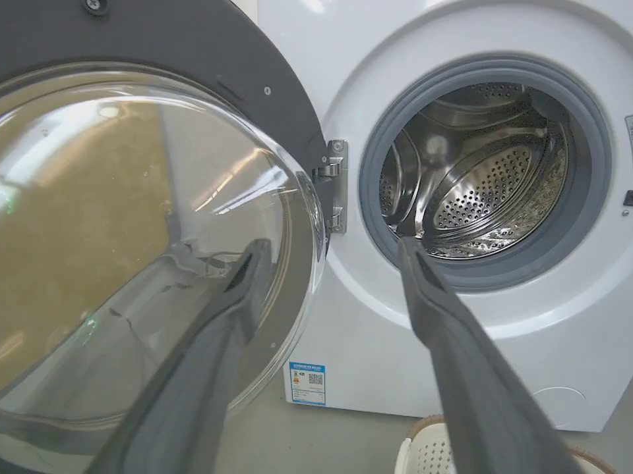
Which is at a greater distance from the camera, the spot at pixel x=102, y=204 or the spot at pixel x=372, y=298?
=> The spot at pixel x=372, y=298.
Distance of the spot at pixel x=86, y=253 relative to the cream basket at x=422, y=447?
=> 508 mm.
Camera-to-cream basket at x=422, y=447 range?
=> 477 mm.
